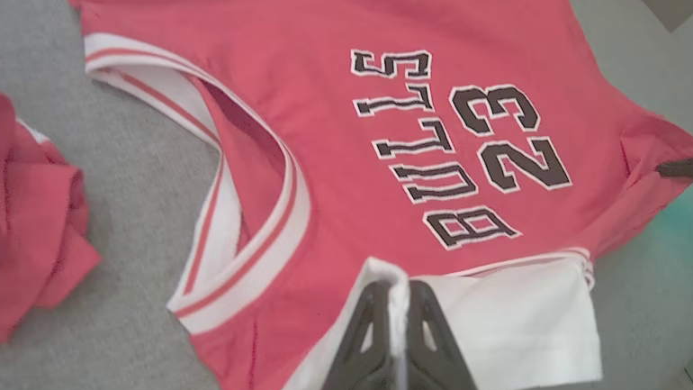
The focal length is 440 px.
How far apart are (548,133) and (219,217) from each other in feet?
0.832

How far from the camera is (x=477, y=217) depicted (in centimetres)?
26.5

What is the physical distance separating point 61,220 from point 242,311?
7.6 cm

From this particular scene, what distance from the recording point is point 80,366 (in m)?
0.172

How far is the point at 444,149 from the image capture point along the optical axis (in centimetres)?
28.4

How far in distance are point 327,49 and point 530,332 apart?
223 millimetres

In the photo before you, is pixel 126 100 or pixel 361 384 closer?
pixel 361 384

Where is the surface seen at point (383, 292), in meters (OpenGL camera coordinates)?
(0.008, -0.022, -0.097)

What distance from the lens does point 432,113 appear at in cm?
29.6

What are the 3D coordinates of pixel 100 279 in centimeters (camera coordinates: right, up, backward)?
(-10.2, -3.5, -19.0)

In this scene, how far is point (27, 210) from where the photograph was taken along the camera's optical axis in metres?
0.176

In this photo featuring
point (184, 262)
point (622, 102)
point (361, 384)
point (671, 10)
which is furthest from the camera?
point (671, 10)

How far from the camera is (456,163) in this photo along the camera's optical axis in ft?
0.925

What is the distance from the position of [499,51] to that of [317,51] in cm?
16.2

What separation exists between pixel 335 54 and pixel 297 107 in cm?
5.6

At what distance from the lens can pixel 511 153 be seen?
1.007 ft

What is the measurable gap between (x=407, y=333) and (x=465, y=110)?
0.253 metres

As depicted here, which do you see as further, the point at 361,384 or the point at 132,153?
the point at 132,153

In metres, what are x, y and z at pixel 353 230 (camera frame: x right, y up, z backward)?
(0.004, -0.018, -0.228)

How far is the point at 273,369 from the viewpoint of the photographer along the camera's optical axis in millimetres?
184

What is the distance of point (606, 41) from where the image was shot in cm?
47.1

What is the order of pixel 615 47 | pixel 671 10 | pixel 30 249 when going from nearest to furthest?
pixel 30 249, pixel 615 47, pixel 671 10
